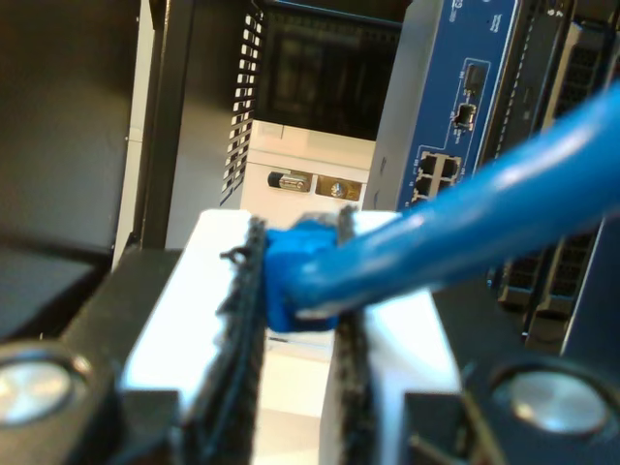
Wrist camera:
Input: depth from camera for the point at <158, 192>
Reply in plain English.
Output: As far as I can tell, the point at <158, 192> is 39.7 cm from the camera.
Input: Tell me the distance from the viewpoint to the point at <263, 171>. Reply in plain English.
Output: The camera is separated from the point at <263, 171> by 314.2 cm.
Input: distance camera the point at <358, 185>
Reply in plain English.
Output: From the lens, the point at <358, 185> is about 319.6 cm away.
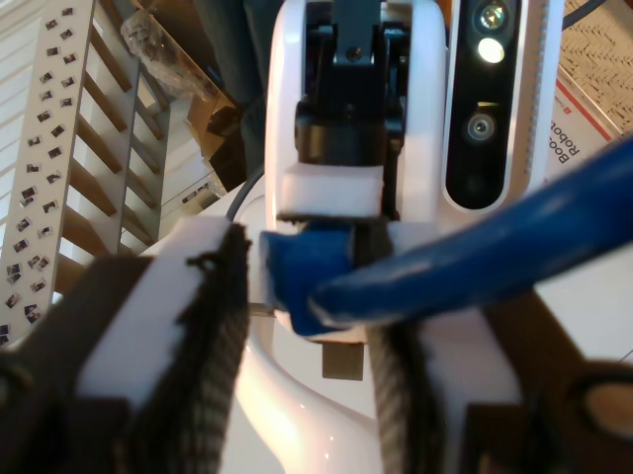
Input: depth from camera for the point at <55, 243>
Reply in plain English.
Output: As far as I can tell, the point at <55, 243> is 237.3 cm from the camera.
Input: Tell me the distance from the viewpoint to the point at <32, 278>. Reply in plain English.
Output: The camera is separated from the point at <32, 278> by 233.0 cm.
Input: distance camera the point at <172, 126>
Reply in plain English.
Output: From the lens, the point at <172, 126> is about 321.0 cm away.
